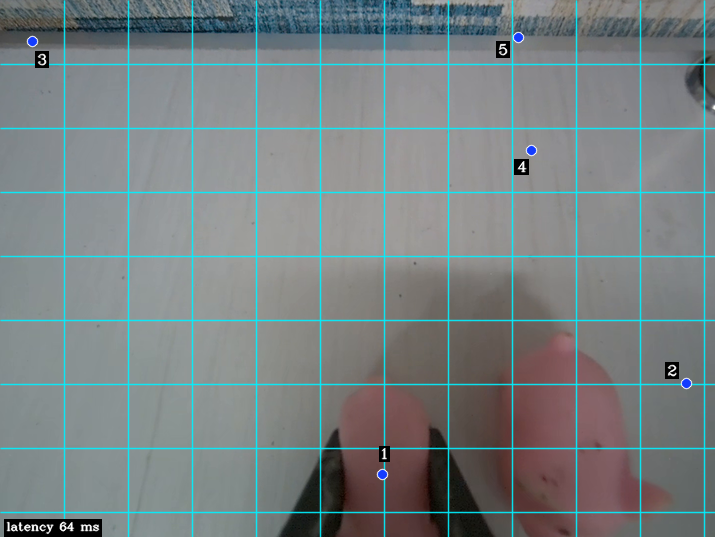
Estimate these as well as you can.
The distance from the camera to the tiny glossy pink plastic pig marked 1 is seventy-seven millimetres.
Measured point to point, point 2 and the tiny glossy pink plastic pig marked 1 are one hundred two millimetres apart.
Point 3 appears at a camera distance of three hundred millimetres.
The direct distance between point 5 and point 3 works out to three hundred ninety-nine millimetres.
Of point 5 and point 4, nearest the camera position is point 4.
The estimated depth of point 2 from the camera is ninety-eight millimetres.
